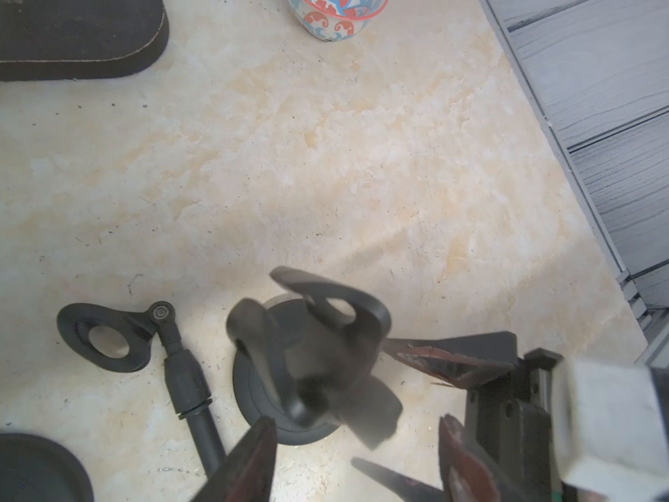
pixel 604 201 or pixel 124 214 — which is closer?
pixel 124 214

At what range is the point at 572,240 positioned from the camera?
1.234 ft

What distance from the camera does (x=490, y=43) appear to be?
0.424 metres

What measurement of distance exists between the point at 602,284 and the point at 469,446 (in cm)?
45.4

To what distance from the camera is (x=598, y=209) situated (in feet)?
1.508

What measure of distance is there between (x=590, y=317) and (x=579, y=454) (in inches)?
15.65

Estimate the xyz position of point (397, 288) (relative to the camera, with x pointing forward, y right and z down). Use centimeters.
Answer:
(29.1, 6.7, 3.8)

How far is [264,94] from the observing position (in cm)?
30.3

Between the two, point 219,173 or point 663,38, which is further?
point 663,38

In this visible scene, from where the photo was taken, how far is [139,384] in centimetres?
21.7

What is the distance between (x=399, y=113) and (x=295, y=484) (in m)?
0.375

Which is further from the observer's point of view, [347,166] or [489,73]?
[489,73]

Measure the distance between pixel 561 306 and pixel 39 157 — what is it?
0.552 meters

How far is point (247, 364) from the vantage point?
0.773 ft

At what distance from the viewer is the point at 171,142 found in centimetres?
26.6

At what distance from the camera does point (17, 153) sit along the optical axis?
234mm

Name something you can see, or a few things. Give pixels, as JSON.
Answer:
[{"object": "clip", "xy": [317, 360]}]

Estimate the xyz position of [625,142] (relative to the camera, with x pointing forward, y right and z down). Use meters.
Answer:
(0.408, 0.439, -0.154)
